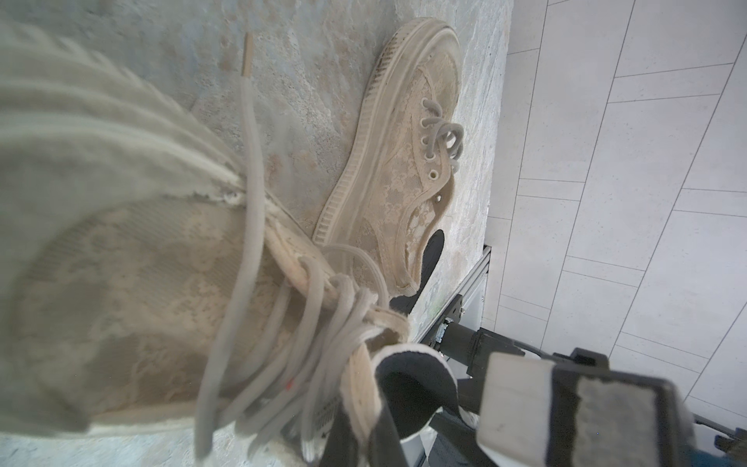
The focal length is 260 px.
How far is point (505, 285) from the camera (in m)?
0.733
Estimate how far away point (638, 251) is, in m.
0.533
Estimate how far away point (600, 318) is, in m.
0.622
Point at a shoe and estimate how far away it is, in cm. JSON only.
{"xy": [390, 198], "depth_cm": 19.1}
